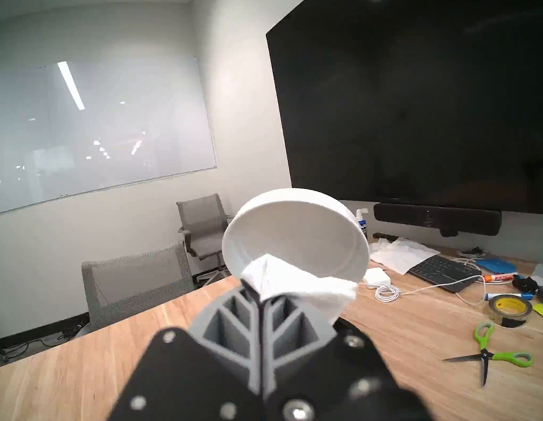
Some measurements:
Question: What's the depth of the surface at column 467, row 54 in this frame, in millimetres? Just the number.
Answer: 632

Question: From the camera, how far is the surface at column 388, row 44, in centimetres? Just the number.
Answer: 83.7

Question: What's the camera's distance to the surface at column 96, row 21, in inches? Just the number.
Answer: 81.2

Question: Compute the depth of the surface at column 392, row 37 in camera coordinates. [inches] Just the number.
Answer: 32.0

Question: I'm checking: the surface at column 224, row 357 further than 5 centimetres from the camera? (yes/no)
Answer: Yes

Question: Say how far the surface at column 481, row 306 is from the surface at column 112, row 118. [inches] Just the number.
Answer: 111.6

